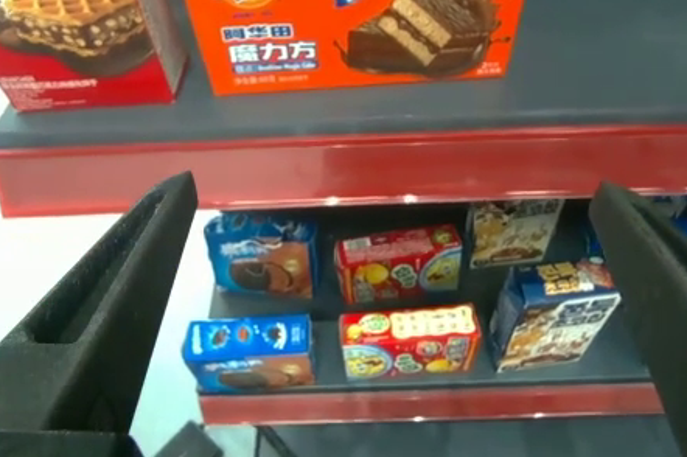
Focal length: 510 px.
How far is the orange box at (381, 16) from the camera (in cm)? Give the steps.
Real span ≈ 16.3 cm
Opposite edges: (191, 16), (518, 16)
Apparent span = 518 - 191 = 327 px
Distance from the camera = focal length × real span / apparent span = 510 × 16.3 / 327 = 25.4 cm
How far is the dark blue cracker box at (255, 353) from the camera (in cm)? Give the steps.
Real span ≈ 12.7 cm
Opposite edges: (184, 358), (310, 350)
Apparent span = √((310 - 184)² + (358 - 350)²) = 126 px
Distance from the camera = focal length × real span / apparent span = 510 × 12.7 / 126 = 51.4 cm
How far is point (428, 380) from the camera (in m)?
0.560
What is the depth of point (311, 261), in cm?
60.1
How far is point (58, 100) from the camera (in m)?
0.274
